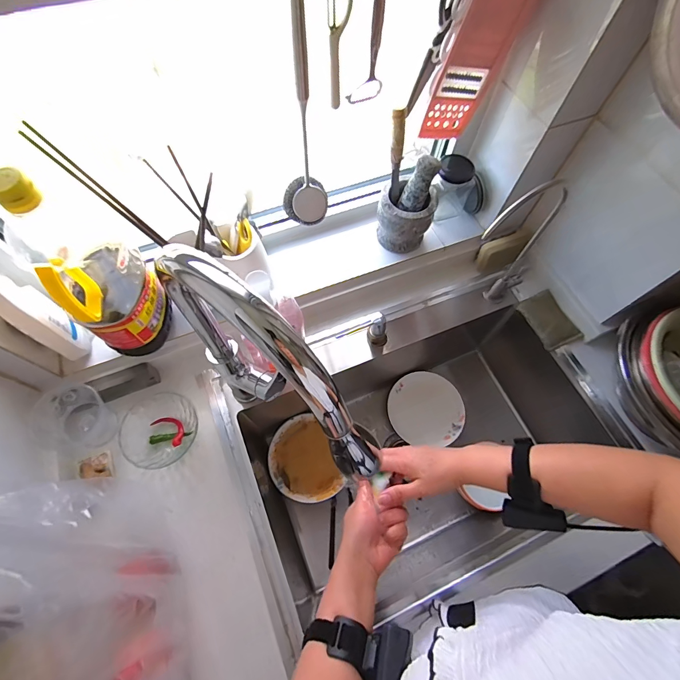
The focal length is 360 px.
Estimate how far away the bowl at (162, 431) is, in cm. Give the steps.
Endpoints: (118, 431), (197, 431)
Physical size: about 12.9 cm
Apparent size = 197 - 118 = 79 px
Depth = focal length * physical size / apparent size = 360 * 12.9 / 79 = 58.8 cm
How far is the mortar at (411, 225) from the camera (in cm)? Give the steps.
Endpoints: (388, 184), (388, 251)
Physical size: about 13.0 cm
Apparent size = 251 - 184 = 67 px
Depth = focal length * physical size / apparent size = 360 * 13.0 / 67 = 69.9 cm
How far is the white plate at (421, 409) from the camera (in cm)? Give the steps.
Endpoints: (386, 409), (465, 409)
Physical size: about 18.4 cm
Apparent size = 465 - 386 = 79 px
Depth = focal length * physical size / apparent size = 360 * 18.4 / 79 = 83.8 cm
